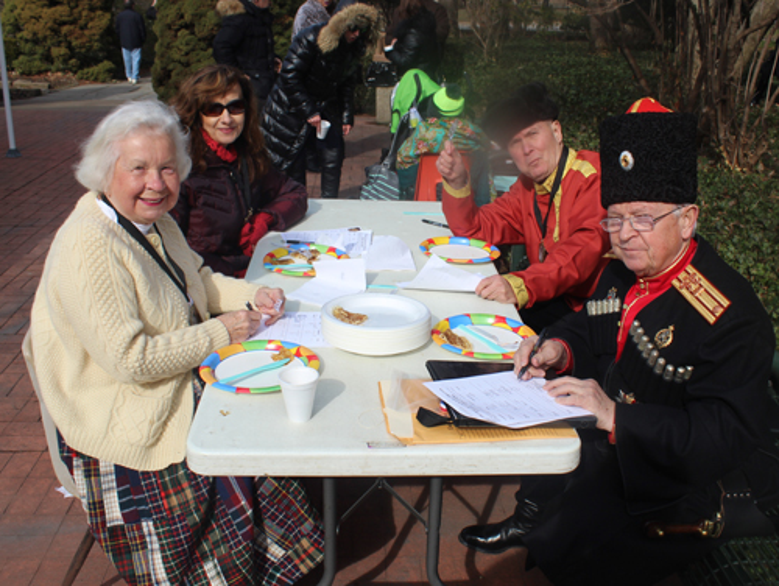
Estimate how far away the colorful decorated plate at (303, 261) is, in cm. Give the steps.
Edges: (263, 257), (349, 257)
Actual size ~ 38.4 cm
Apparent size = 349 - 263 = 86 px
Focal length ~ 670 px
Depth = focal length * actual size / apparent size = 670 * 38.4 / 86 = 299.2 cm
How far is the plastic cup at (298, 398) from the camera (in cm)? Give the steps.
Edges: (298, 365), (298, 423)
Actual size ~ 14.6 cm
Apparent size = 423 - 365 = 58 px
Depth = focal length * actual size / apparent size = 670 * 14.6 / 58 = 168.7 cm
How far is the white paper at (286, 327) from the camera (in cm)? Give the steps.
Edges: (251, 337), (324, 338)
Actual size ~ 24.9 cm
Apparent size = sqrt((324 - 251)**2 + (338 - 337)**2) = 73 px
Depth = focal length * actual size / apparent size = 670 * 24.9 / 73 = 228.5 cm
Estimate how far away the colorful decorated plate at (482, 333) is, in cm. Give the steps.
Edges: (436, 324), (533, 334)
Actual size ~ 33.4 cm
Apparent size = sqrt((533 - 436)**2 + (334 - 324)**2) = 98 px
Depth = focal length * actual size / apparent size = 670 * 33.4 / 98 = 228.3 cm
